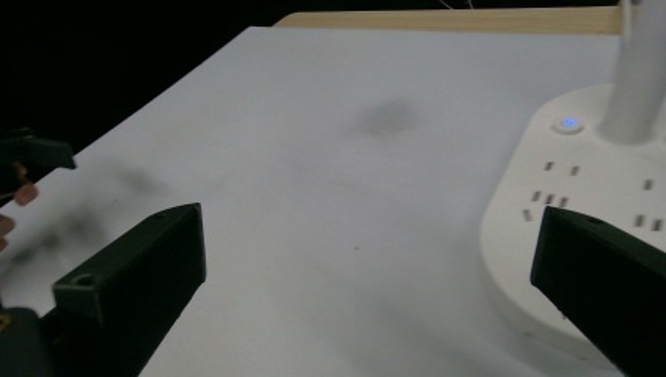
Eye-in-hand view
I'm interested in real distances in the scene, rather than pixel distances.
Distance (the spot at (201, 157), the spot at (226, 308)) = 202 mm
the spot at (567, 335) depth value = 144 mm
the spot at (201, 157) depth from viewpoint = 387 mm
